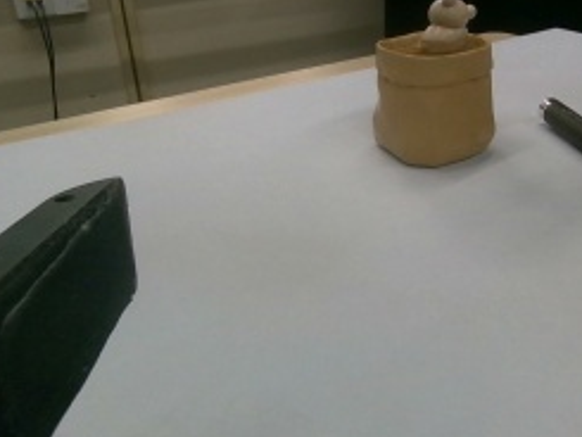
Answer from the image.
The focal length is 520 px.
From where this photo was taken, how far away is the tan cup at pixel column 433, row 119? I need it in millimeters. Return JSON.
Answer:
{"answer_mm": 328}
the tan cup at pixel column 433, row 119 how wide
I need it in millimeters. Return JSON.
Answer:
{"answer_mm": 74}
